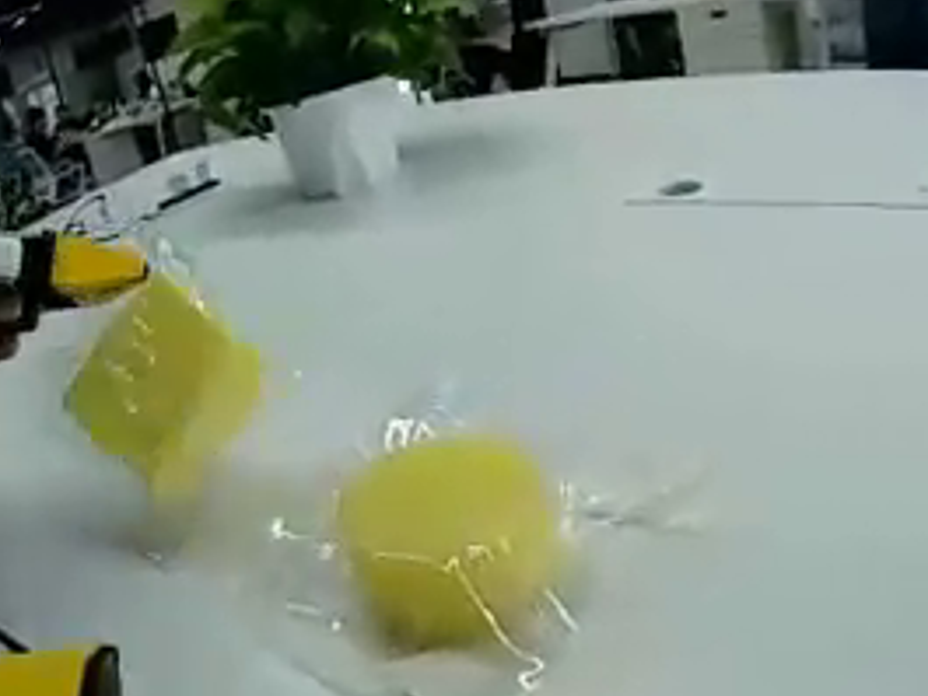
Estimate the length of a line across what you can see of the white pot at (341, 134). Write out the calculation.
Physical size: about 14.8 cm
Edge pixels: (287, 161), (401, 125)
Size in the image = sqrt((401 - 287)^2 + (161 - 125)^2) = 120 px
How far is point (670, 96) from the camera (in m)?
1.013
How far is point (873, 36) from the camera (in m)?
2.435
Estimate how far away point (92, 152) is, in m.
5.004
